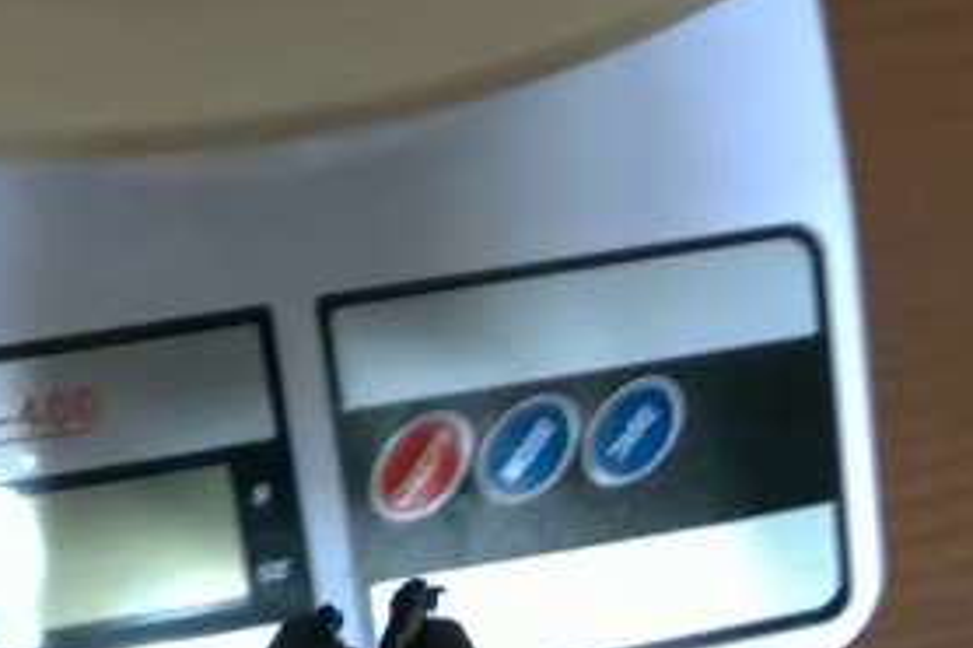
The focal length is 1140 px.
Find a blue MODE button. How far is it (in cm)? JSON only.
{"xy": [638, 418], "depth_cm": 15.1}
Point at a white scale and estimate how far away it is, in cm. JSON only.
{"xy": [110, 408], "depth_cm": 14.3}
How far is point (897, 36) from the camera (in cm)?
17.6
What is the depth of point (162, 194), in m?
0.14
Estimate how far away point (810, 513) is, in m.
0.15
